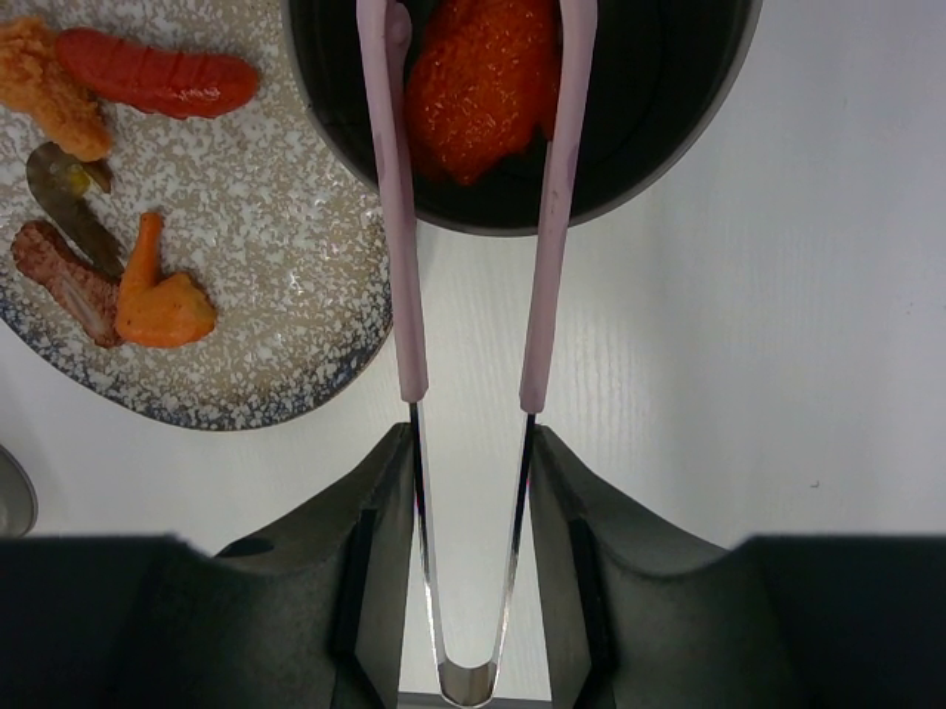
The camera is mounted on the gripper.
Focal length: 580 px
**The red sausage should sit in the middle of the final image. Adding canvas is not allowed, only trimming: which side, right or left?
[A] left [B] right**
[B]

**Which way should the red sausage slide to get closer to the centre of the photo, left or right?
[A] left [B] right**
[B]

**With sorted(objs, key=lambda o: -o.x), would the speckled plate at (274, 228) appear before or after a detection at the image's centre column?
[A] before [B] after**
[B]

